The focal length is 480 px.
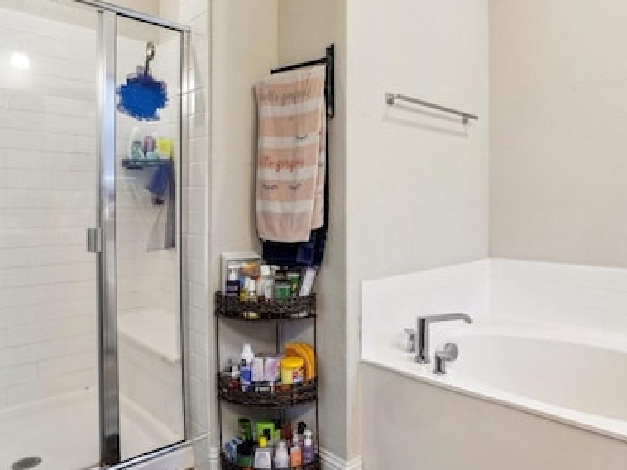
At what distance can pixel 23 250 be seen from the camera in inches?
101

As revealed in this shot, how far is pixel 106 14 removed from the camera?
2013mm

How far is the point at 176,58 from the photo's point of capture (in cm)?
212

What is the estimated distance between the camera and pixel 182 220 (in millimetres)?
2161

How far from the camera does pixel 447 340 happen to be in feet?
6.88

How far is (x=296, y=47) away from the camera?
202 centimetres

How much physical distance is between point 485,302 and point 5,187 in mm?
2447

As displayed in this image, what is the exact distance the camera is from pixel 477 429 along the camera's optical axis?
1.54 metres

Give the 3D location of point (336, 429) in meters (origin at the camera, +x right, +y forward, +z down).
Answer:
(0.10, 1.95, 0.76)

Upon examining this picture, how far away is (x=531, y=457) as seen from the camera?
55.4 inches

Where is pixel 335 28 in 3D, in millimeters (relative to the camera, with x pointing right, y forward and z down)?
(89, 1838, -814)

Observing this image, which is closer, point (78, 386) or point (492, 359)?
point (492, 359)

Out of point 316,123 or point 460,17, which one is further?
point 460,17

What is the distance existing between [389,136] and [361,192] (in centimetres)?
30

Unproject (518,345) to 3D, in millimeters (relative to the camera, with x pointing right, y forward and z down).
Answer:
(943, 2136, 501)

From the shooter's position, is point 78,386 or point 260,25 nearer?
point 260,25

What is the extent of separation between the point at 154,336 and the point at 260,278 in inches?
23.9

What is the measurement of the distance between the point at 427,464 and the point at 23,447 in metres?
1.74

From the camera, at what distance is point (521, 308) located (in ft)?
7.86

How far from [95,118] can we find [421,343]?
1650 millimetres

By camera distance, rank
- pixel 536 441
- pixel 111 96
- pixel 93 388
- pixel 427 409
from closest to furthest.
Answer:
pixel 536 441 → pixel 427 409 → pixel 111 96 → pixel 93 388

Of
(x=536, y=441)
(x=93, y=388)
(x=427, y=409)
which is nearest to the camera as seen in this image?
(x=536, y=441)

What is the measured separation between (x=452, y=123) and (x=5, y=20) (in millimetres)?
2160
